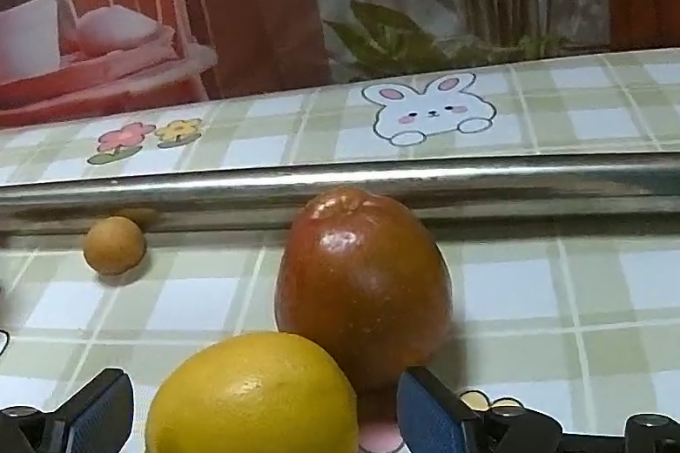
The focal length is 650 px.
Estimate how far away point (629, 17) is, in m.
0.651
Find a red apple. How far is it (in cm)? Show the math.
Position in the image: (363, 285)
Opposite edges: (291, 226), (440, 347)
Size in pixels = √((440 − 291)² + (347 − 226)²) = 192 px
Real size ≈ 7.1 cm
Distance from the camera = focal length × real size / size in pixels = 650 × 7.1 / 192 = 24.0 cm
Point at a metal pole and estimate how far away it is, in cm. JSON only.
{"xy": [556, 180], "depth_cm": 28.2}
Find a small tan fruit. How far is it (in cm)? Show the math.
Position in the image: (116, 246)
Opposite edges: (83, 251), (146, 241)
Size in pixels = √((146 − 83)² + (251 − 241)²) = 64 px
Real size ≈ 3.5 cm
Distance from the camera = focal length × real size / size in pixels = 650 × 3.5 / 64 = 35.5 cm
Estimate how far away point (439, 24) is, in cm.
68.9
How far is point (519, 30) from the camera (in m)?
0.680
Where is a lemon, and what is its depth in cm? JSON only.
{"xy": [252, 423], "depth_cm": 18.7}
